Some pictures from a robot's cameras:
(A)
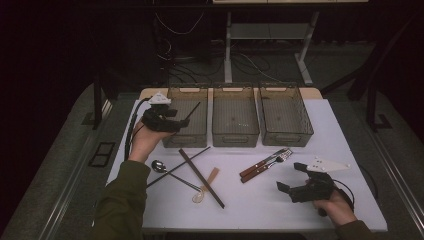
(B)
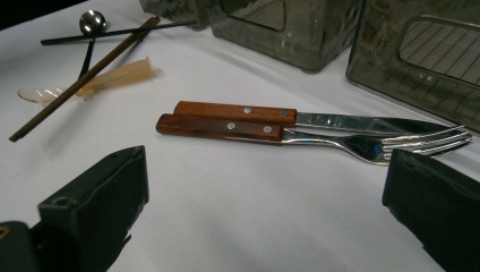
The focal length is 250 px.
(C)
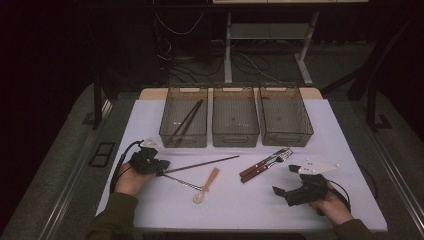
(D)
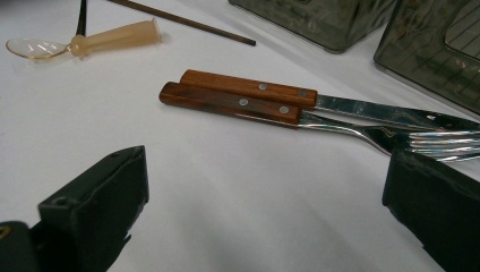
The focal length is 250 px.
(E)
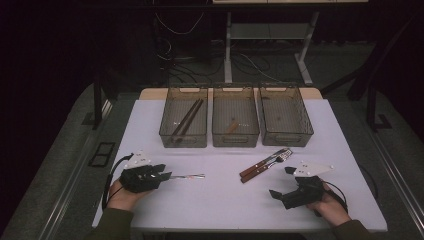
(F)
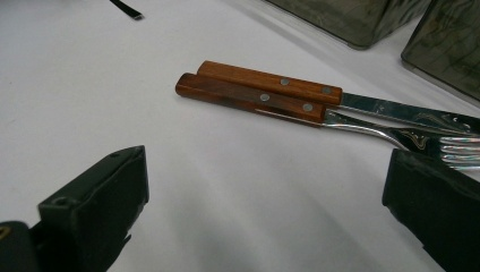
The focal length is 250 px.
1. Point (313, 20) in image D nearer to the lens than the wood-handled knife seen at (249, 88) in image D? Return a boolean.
False
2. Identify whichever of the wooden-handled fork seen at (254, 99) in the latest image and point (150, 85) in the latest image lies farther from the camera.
I'd go with point (150, 85) in the latest image.
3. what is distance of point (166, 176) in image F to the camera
Estimated at 13.4 cm.
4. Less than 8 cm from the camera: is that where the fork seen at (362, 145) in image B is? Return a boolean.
False
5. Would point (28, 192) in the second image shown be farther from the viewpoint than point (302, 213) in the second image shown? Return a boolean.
True
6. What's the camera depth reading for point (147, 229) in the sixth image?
Around 11.8 cm.
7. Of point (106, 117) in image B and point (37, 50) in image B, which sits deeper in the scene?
The more distant is point (37, 50) in image B.
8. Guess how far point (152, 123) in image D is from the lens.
Point (152, 123) in image D sits about 16.7 cm away.
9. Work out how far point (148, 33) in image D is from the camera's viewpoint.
That's 22.0 cm.
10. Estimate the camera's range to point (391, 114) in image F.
Around 14.5 cm.
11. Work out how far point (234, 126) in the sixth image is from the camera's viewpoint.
15.2 cm.
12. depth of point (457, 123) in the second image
Estimated at 16.3 cm.
